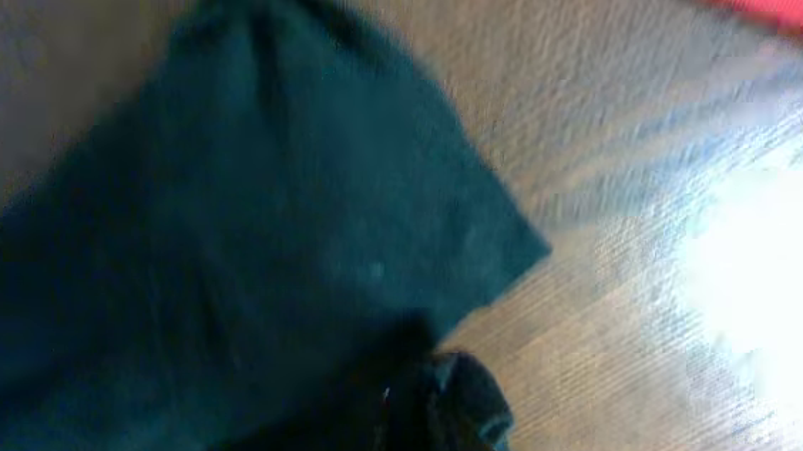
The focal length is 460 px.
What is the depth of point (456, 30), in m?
0.12
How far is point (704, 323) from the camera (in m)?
0.13
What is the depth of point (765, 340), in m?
0.12
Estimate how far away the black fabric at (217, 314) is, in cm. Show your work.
Real span ≈ 12.0 cm
Opposite edges: (67, 153), (327, 432)
Span in pixels = sqrt((327 - 67)^2 + (432 - 153)^2) = 381 px
Depth = focal length * real span / span in pixels = 460 * 12.0 / 381 = 14.5 cm
